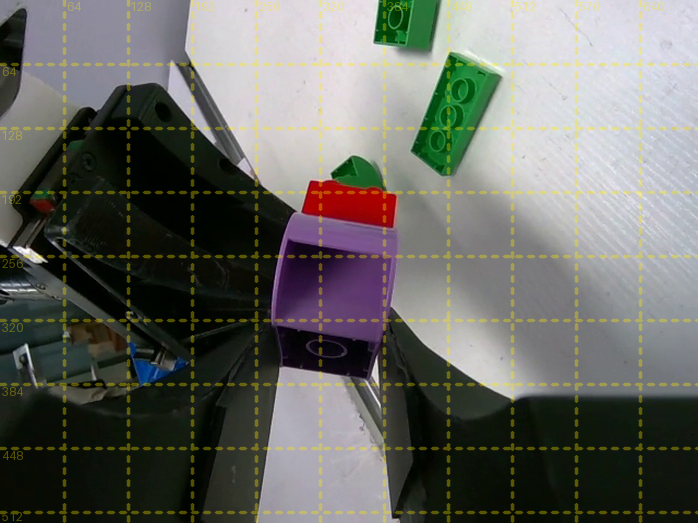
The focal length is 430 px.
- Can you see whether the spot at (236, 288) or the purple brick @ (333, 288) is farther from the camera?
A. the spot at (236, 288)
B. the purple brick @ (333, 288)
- A.
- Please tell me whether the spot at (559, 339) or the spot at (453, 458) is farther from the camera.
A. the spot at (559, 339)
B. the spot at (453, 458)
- A.
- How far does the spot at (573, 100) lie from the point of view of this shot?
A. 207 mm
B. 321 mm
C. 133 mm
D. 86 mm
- A.
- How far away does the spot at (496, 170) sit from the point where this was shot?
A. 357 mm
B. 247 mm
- B.
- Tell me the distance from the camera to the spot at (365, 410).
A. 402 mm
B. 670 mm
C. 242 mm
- A.
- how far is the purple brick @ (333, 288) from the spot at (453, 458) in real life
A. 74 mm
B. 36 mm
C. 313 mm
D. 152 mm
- A.
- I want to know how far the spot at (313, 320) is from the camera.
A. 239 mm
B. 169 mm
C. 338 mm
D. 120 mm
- D.
